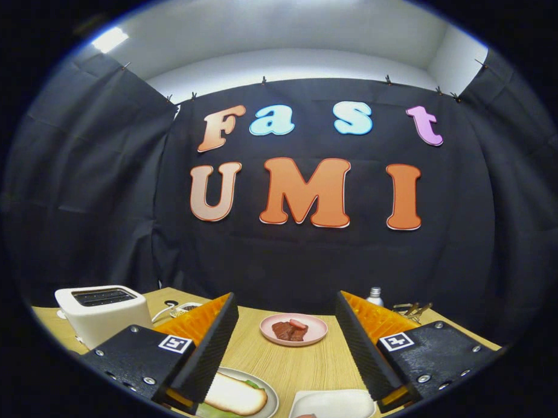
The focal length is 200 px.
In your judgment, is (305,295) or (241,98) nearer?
(305,295)

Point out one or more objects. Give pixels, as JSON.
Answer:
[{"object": "white toaster", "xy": [100, 312]}, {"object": "pale wooden table", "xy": [288, 364]}, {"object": "toasted bread slice", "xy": [234, 395]}, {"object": "round grey plate", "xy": [271, 400]}, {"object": "leafy greens", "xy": [215, 413]}]

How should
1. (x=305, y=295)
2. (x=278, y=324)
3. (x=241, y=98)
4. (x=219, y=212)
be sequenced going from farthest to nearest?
(x=241, y=98)
(x=219, y=212)
(x=305, y=295)
(x=278, y=324)

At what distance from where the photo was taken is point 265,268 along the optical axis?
820mm

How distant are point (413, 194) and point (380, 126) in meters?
0.402

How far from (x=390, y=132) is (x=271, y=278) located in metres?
0.948

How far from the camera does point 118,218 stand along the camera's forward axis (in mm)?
843

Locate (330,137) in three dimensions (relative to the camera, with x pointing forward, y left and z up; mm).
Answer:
(837, -231, 382)

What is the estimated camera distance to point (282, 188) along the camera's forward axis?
0.849m

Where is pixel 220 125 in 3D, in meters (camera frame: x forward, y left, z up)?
(1.040, 0.350, 0.564)

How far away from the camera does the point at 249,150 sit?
37.09 inches

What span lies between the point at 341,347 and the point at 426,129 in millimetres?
1126

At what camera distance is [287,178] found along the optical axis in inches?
33.50

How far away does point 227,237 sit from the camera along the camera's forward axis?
35.25 inches

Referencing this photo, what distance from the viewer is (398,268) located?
0.669 meters

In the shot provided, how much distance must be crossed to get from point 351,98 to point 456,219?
0.874 m

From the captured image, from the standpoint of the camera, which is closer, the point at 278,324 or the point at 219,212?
the point at 278,324

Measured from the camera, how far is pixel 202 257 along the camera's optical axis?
3.055 feet
